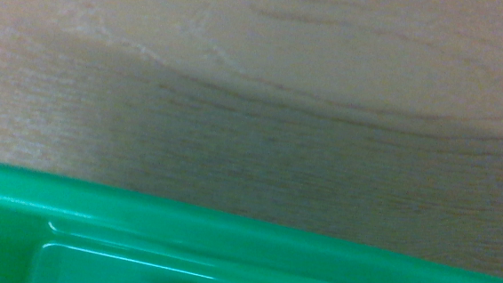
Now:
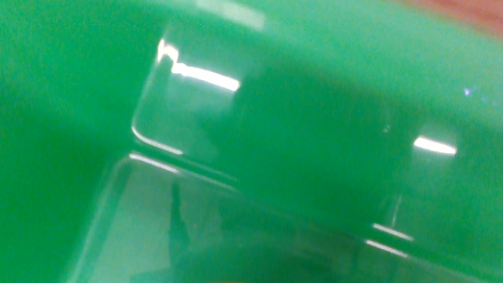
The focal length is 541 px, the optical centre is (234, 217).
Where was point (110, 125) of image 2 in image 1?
[32, 226]
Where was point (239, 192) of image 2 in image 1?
[130, 259]
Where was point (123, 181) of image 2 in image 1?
[47, 262]
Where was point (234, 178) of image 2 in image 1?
[125, 249]
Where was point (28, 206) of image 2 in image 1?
out of view
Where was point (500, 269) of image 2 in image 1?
out of view
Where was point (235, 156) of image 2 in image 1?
[124, 234]
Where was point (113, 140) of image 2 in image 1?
[35, 235]
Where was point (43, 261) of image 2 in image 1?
out of view
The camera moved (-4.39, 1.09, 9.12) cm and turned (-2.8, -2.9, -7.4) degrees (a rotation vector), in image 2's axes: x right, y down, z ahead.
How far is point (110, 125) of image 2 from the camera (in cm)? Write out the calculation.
In image 1: (32, 226)
Lens distortion: small
Without the rotation = (32, 226) rotated by (2.8, 2.9, 7.4) degrees = (65, 176)
Shift in y = 176 - 125 = 51 px
Pixels from centre = 176 - 217 = -41 px
Depth = (focal length · move down - pixels from centre · move ahead) / shift = (541 · 1.09 - (-41) · 9.12) / 51 = (589.69 - (-373.92)) / 51 = 963.61 / 51 = 18.9 cm
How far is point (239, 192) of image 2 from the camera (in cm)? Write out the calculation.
In image 1: (130, 259)
Lens distortion: small
Without the rotation = (130, 259) rotated by (2.8, 2.9, 7.4) degrees = (155, 220)
Shift in x = 155 - 239 = -84 px
Pixels from centre = 155 - 234 = -79 px
Depth = (focal length · move right - pixels from centre · move ahead) / shift = (541 · (-4.39) - (-79) · 9.12) / (-84) = (-2374.99 - (-720.48)) / (-84) = -1654.51 / (-84) = 19.7 cm
